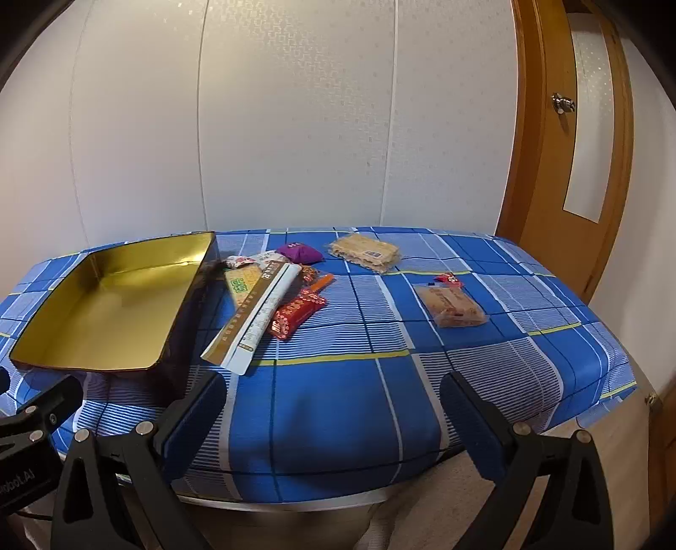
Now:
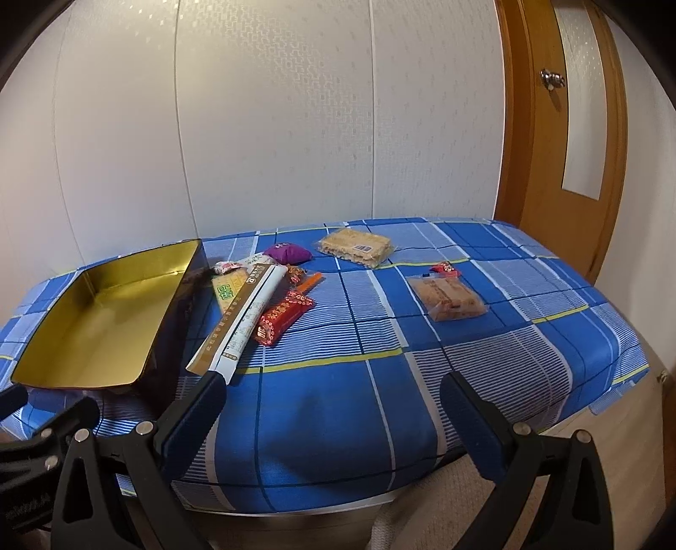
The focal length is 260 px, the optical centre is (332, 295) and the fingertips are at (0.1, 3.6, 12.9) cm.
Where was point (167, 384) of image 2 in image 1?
[180, 371]
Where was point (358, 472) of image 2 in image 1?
[368, 462]
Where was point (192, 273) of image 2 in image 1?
[204, 264]
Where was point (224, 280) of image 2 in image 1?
[238, 274]
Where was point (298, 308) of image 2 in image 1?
[311, 306]
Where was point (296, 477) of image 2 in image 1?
[307, 466]
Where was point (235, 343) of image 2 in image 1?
[251, 335]
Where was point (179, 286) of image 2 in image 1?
[195, 276]
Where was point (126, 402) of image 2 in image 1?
[136, 386]
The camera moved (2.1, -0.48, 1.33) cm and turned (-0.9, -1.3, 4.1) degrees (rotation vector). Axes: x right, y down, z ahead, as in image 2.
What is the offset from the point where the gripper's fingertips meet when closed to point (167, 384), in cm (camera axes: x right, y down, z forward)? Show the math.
Match in image 1: (180, 371)
Lens distortion: too large to triangulate
Depth by eye ≈ 19.0 cm
Right of the camera ≈ -14.8 cm
Down from the camera ≈ 8.0 cm
Offset = (right, down, depth) − fingertips = (-14.8, 8.0, 19.0) − (0.1, 3.6, 12.9) = (-14.9, 4.4, 6.1) cm
Between the fingers? no
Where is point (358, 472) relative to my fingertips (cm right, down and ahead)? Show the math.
Match in image 1: (368, 462)
Lens distortion: too large to triangulate
Depth by eye ≈ 15.3 cm
Right of the camera ≈ 1.9 cm
Down from the camera ≈ 12.6 cm
Offset = (right, down, depth) − fingertips = (1.9, 12.6, 15.3) − (0.1, 3.6, 12.9) = (1.8, 9.0, 2.4) cm
Between the fingers? no
